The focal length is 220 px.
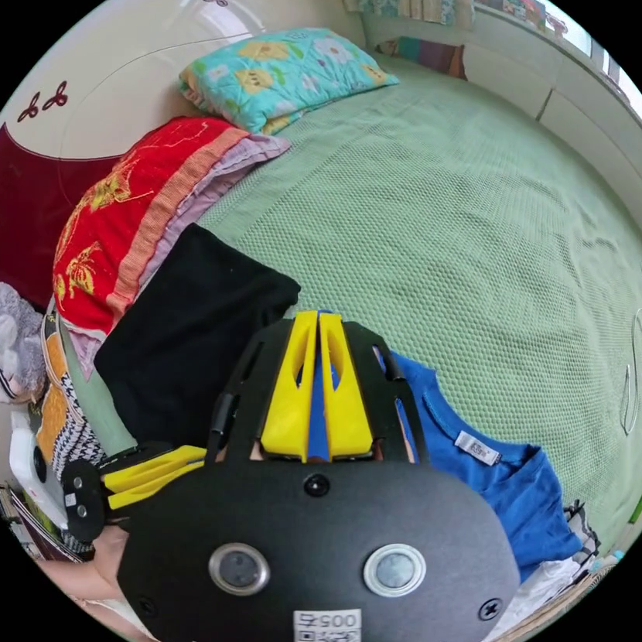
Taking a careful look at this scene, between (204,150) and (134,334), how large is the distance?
13.14 inches

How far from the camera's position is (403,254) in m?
0.25

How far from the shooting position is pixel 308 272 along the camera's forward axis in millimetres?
269

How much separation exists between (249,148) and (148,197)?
20.2cm

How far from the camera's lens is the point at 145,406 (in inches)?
9.09

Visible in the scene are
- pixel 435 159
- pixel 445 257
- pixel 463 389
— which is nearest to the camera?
pixel 463 389

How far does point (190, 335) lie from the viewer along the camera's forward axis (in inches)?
9.91

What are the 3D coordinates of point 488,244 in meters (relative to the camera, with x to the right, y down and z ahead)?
(0.231, -0.107, 0.234)

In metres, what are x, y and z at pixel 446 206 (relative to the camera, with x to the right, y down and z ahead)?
(0.186, -0.171, 0.264)

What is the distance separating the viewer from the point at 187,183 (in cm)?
29.3

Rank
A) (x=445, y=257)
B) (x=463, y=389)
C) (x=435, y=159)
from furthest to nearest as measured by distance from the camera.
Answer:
(x=435, y=159)
(x=445, y=257)
(x=463, y=389)

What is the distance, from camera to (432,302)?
0.751 ft

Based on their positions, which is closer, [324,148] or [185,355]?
[185,355]

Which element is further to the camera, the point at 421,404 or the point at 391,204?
the point at 391,204

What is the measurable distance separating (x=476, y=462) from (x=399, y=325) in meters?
0.18

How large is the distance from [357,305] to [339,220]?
130 mm

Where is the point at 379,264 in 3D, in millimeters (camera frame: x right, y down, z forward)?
(71, -70, 254)

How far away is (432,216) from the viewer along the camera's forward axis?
262mm

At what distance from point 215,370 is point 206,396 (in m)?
0.03

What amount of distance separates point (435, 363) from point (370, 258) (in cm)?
14.5

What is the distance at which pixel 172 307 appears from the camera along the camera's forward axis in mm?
260

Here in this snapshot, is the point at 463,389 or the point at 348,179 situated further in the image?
the point at 348,179

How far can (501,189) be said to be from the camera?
0.26 metres
